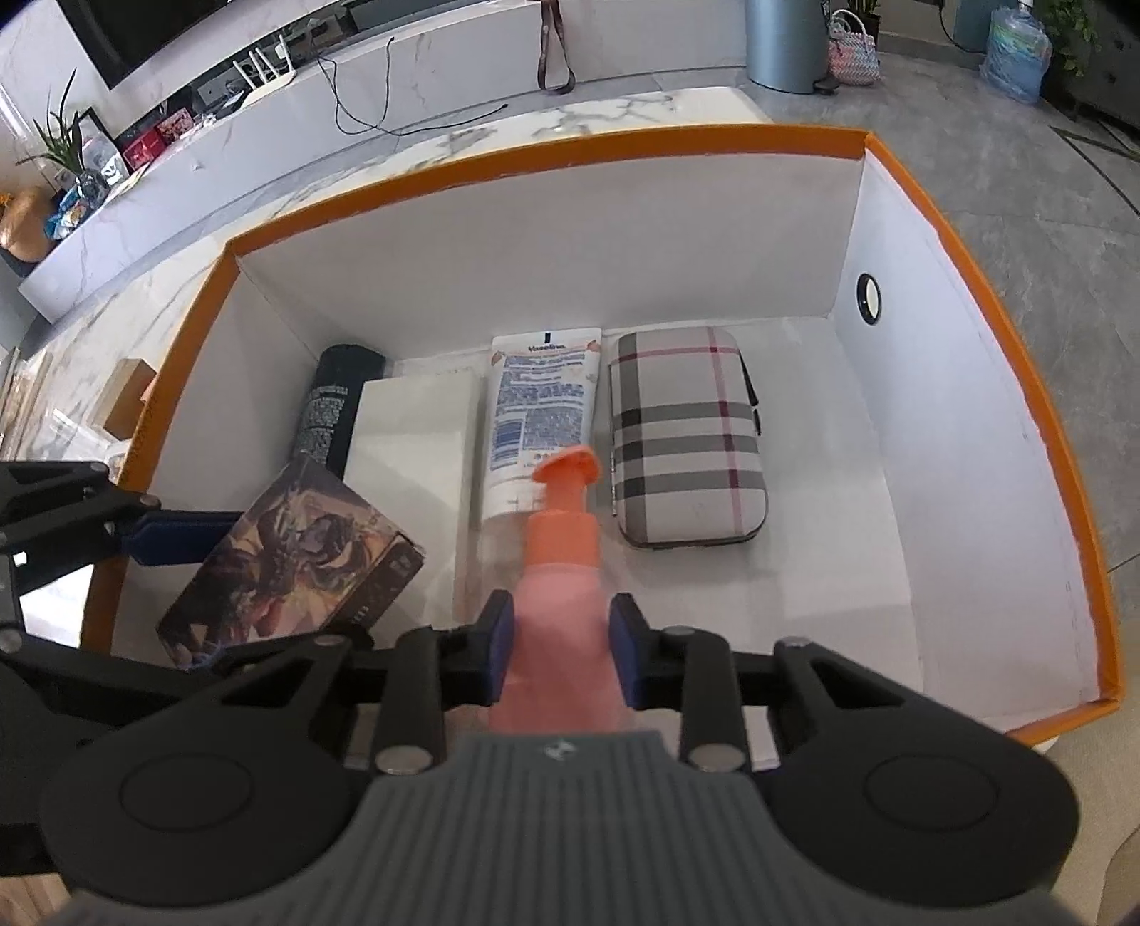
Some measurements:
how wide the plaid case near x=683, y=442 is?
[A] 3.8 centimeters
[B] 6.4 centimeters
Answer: B
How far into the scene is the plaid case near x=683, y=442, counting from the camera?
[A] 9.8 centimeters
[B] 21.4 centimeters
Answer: B
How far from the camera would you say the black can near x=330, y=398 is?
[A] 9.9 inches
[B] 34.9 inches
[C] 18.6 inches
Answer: A
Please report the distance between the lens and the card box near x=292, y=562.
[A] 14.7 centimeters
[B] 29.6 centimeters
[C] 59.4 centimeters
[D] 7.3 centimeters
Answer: A
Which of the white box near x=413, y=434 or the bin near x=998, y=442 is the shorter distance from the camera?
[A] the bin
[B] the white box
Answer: A
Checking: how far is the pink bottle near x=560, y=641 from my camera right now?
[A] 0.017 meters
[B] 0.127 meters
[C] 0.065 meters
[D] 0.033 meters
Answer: B
